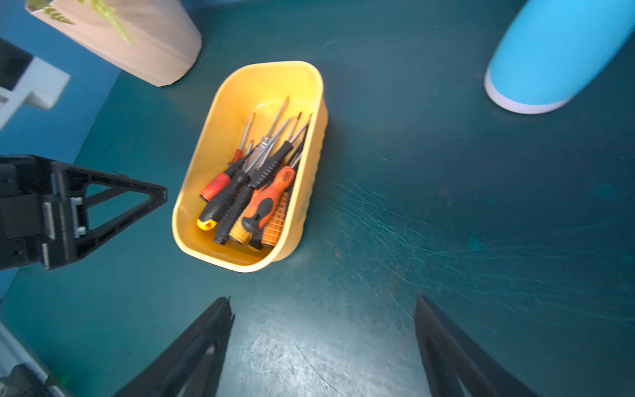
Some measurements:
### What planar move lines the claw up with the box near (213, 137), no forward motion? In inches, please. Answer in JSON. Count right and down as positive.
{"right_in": -6.0, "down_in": -0.4}

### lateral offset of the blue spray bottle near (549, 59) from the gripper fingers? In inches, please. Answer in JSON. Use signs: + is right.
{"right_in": 7.9}

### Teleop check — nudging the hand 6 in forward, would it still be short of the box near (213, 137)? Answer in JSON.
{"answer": true}

